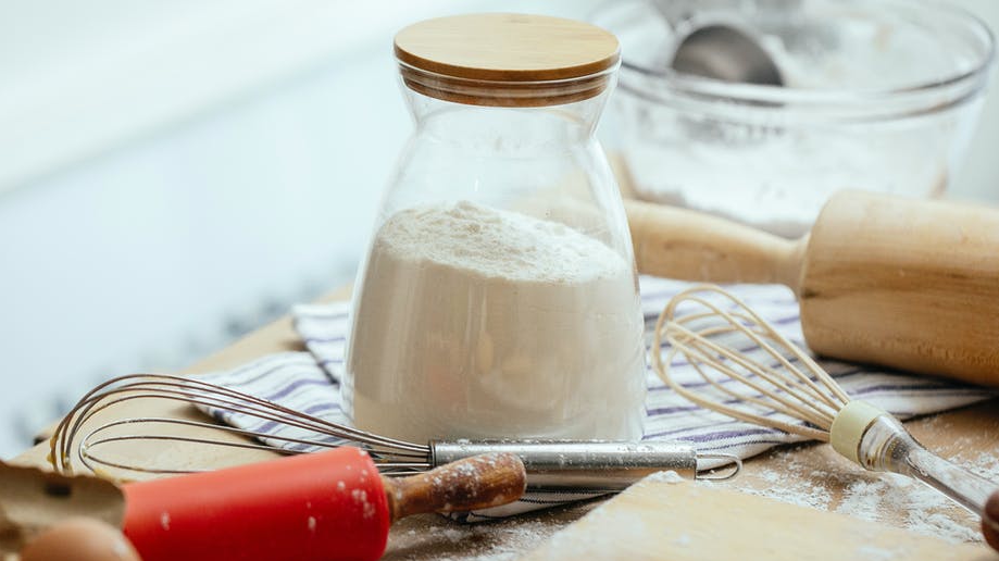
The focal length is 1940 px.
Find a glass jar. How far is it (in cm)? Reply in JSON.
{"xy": [498, 246], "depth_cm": 85.3}
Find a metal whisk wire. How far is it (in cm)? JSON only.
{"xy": [200, 397], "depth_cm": 92.7}
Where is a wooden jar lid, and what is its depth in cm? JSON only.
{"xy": [507, 59], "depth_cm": 83.4}
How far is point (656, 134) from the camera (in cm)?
118.4
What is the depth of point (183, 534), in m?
0.778
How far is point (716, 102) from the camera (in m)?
1.141
